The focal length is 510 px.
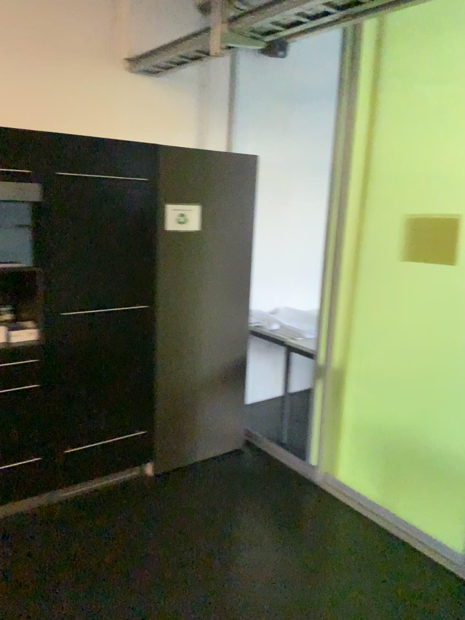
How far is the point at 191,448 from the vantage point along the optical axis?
3211mm

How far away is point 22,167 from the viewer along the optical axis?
2.30 meters

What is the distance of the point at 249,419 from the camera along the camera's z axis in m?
4.13

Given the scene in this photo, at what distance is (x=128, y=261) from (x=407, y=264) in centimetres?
140

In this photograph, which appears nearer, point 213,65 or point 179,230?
point 179,230

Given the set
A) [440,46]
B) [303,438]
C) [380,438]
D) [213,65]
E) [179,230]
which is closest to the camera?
[440,46]

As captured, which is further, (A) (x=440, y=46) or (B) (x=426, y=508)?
(B) (x=426, y=508)

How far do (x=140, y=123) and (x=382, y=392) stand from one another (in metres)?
2.16

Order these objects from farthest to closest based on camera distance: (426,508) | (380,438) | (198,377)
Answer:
1. (198,377)
2. (380,438)
3. (426,508)

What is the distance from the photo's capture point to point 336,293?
2.81 meters

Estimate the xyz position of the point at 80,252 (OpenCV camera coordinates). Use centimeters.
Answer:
(-75, -25, 253)

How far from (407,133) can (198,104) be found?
5.24 ft

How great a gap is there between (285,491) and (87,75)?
265 cm

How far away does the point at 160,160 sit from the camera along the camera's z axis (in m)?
2.69

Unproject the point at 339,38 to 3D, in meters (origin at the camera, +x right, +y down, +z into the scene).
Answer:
(0.61, -1.49, 2.90)

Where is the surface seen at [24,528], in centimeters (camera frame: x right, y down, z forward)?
(-100, 108, 247)

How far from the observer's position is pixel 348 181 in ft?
8.78

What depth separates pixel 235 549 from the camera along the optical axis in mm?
2412

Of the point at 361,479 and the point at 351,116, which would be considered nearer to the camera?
the point at 351,116

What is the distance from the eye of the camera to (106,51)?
301 centimetres

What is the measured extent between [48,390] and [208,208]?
131cm

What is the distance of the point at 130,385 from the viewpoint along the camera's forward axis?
2855 millimetres

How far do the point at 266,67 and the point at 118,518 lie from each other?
3141 mm
